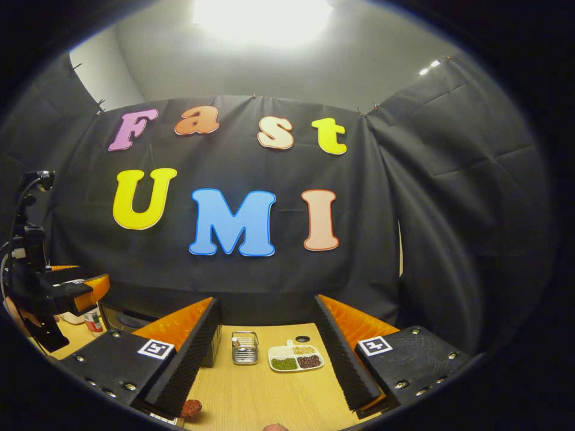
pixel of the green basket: Can't see any green basket
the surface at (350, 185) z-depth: 92 centimetres
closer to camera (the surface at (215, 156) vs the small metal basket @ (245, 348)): The small metal basket @ (245, 348)
